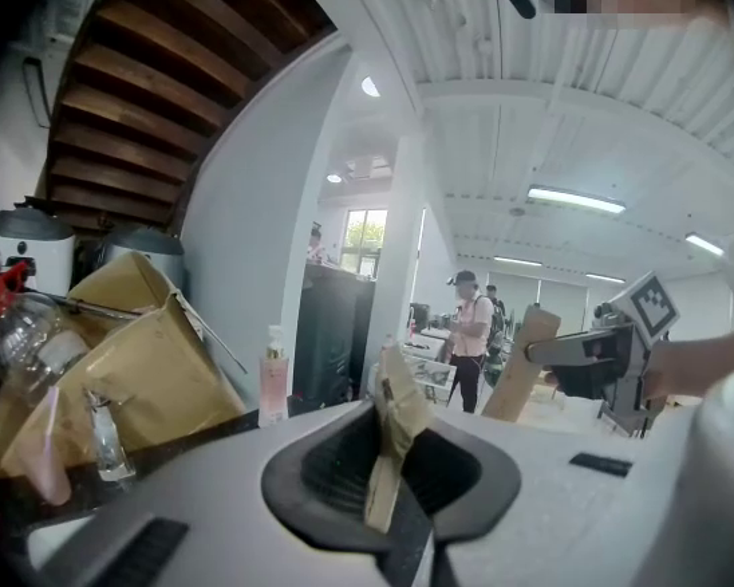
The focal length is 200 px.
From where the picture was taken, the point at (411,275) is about 157.1 centimetres away.
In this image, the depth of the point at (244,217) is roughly 100.9 centimetres.
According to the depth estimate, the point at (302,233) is 84.3 centimetres from the camera.
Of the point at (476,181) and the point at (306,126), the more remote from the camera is the point at (476,181).
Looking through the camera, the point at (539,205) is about 247.6 centimetres away.
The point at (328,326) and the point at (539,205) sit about 363.3 centimetres from each other.
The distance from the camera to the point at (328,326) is 118.2 centimetres.
